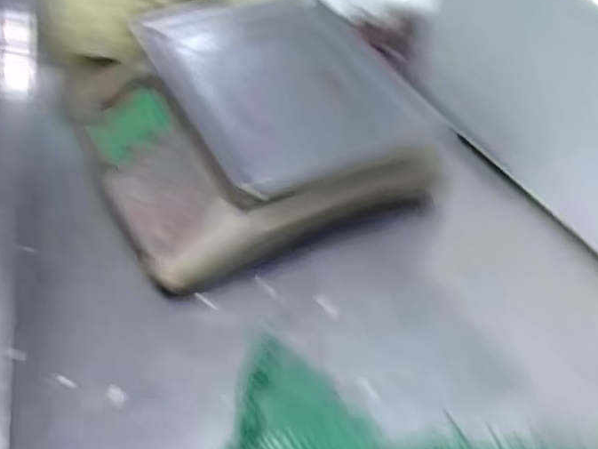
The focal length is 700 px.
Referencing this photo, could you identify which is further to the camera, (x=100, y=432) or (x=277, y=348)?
(x=277, y=348)

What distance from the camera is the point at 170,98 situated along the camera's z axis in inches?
30.55

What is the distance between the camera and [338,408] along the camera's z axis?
1.960 feet

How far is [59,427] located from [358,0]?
2.705 ft

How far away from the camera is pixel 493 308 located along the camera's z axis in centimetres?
75.8

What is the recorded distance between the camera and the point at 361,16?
1043 mm

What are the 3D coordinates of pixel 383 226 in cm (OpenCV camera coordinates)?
(9.6, 0.2, 79.1)

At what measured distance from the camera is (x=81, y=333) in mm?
667

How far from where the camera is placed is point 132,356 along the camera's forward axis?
65.4cm

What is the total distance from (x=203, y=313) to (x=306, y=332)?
104 millimetres

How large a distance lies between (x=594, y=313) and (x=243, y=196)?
396 mm

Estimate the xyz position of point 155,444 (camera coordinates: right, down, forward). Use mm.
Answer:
(-120, 185, 590)

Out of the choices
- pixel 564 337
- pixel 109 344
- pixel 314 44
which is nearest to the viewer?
pixel 109 344

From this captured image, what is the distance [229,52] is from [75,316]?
14.57 inches

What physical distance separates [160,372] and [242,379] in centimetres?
7.7

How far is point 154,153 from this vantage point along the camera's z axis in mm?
780

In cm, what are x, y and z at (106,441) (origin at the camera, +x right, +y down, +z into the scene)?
(-16.3, 18.3, 59.1)

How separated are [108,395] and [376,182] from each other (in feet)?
1.08

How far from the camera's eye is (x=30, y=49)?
96.7 cm

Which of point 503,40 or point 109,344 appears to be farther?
point 503,40

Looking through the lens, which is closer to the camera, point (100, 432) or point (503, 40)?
point (100, 432)

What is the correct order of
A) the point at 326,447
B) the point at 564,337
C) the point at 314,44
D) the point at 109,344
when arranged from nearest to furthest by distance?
the point at 326,447 → the point at 109,344 → the point at 564,337 → the point at 314,44

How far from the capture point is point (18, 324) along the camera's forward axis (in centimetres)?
66.3
